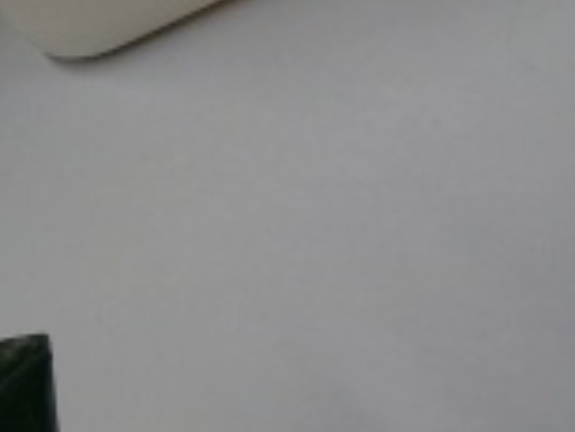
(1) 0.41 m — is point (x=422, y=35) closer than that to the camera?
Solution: Yes
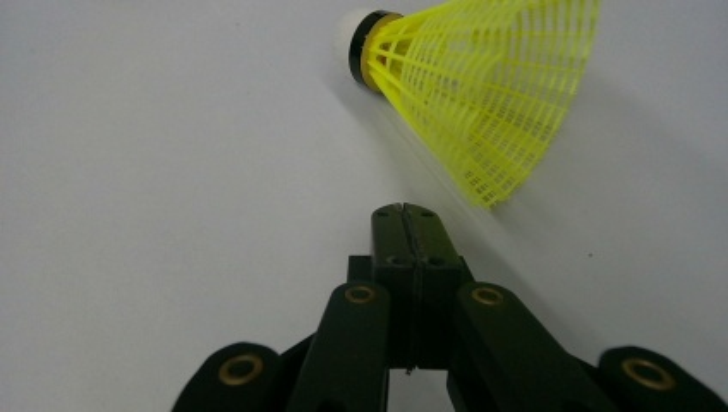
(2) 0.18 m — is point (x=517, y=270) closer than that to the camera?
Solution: Yes
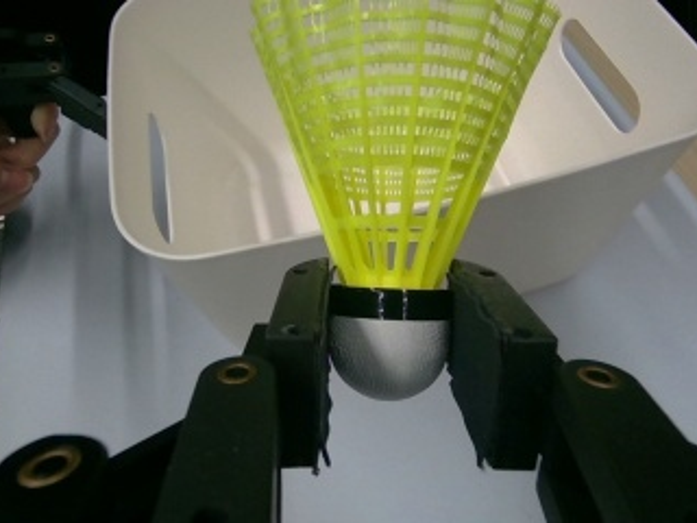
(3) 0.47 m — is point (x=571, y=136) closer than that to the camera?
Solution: Yes
